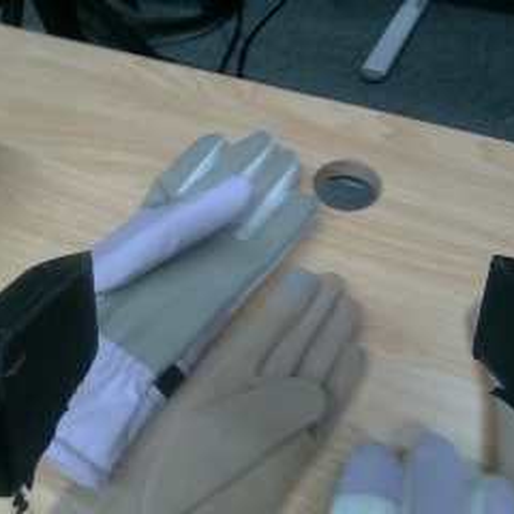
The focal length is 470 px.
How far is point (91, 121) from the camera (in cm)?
40.2
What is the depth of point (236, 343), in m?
0.267
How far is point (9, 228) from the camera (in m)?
0.344
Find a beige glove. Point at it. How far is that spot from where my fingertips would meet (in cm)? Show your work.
Where the fingertips would meet: pixel (276, 283), depth ≈ 11.2 cm
Beige glove: pixel (225, 448), depth ≈ 23.8 cm
Forward = object depth - fingertip depth = 23.8 - 11.2 = 12.6 cm
Right of the fingertips ≈ -1.6 cm
Down from the fingertips ≈ 9.2 cm
Total distance = sqrt(forward^2 + right^2 + down^2) = sqrt(12.6^2 + (-1.6)^2 + 9.2^2) = 15.7 cm
